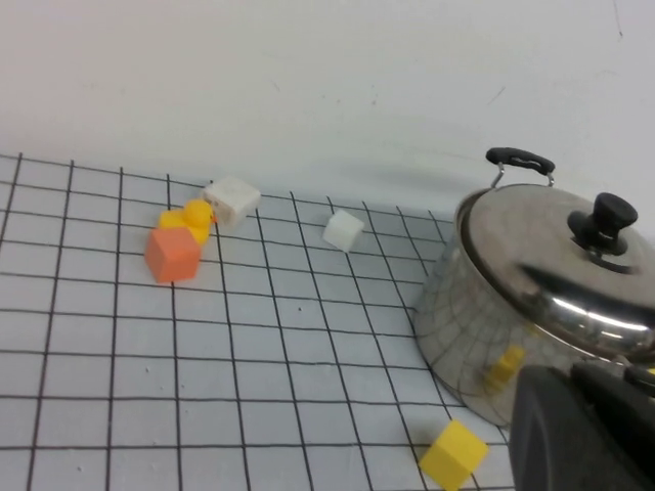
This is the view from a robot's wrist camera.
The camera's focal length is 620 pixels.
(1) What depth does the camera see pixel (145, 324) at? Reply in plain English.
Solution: From where the picture was taken, pixel (145, 324) is about 51.4 centimeters away.
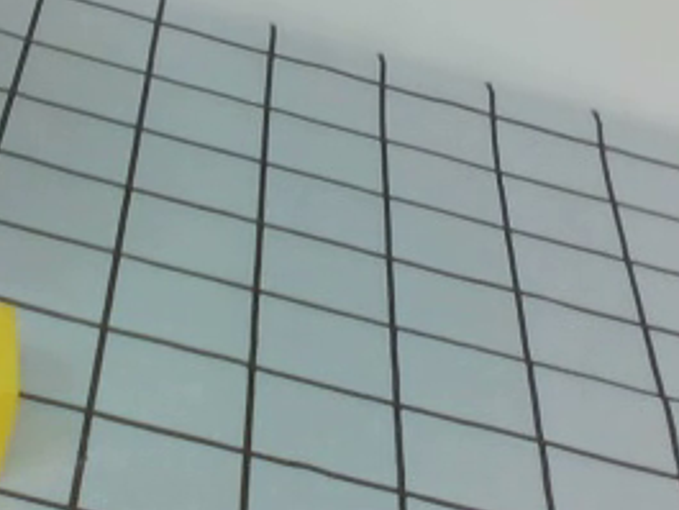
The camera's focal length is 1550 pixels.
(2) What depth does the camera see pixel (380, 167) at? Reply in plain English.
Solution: From where the picture was taken, pixel (380, 167) is about 65.3 centimeters away.
